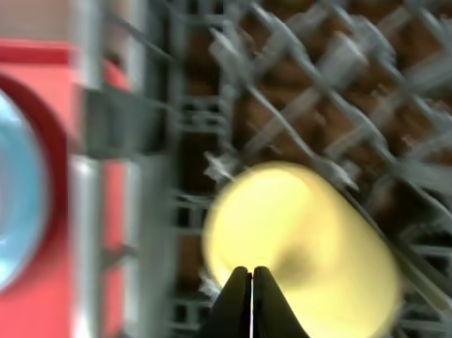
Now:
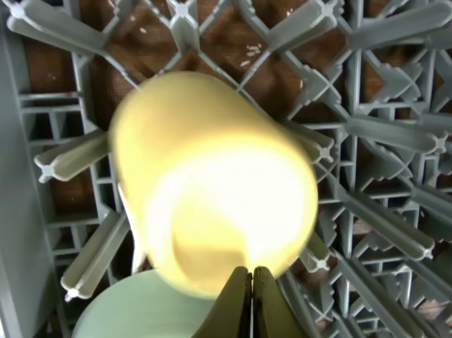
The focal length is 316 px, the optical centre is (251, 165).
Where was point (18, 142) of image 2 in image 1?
[166, 231]
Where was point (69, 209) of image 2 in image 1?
[188, 288]
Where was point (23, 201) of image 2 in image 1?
[161, 281]
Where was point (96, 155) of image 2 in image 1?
hidden
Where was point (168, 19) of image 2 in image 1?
[300, 140]
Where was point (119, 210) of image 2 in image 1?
hidden
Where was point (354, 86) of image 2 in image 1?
out of view
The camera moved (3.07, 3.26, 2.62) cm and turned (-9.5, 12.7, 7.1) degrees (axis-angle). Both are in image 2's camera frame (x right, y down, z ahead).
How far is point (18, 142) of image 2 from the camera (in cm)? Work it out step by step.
Match in image 1: (166, 231)
Lens distortion: small
With the camera's turn undone = (166, 231) rotated by (9.5, -12.7, -7.1) degrees = (94, 196)
Parallax in x = 94 - 18 = 76 px
Pixels from centre = 94 - 251 = -157 px
Depth = (focal length * move right - pixels from centre * move ahead) / parallax = (316 * 3.07 - (-157) * 2.62) / 76 = (970.12 - (-411.34)) / 76 = 1381.46 / 76 = 18.2 cm
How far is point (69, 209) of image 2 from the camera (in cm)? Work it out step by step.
Match in image 1: (188, 288)
Lens distortion: small
With the camera's turn undone = (188, 288) rotated by (9.5, -12.7, -7.1) degrees = (129, 248)
Parallax in x = 129 - 69 = 60 px
Pixels from centre = 129 - 251 = -122 px
Depth = (focal length * move right - pixels from centre * move ahead) / parallax = (316 * 3.07 - (-122) * 2.62) / 60 = (970.12 - (-319.64)) / 60 = 1289.76 / 60 = 21.5 cm
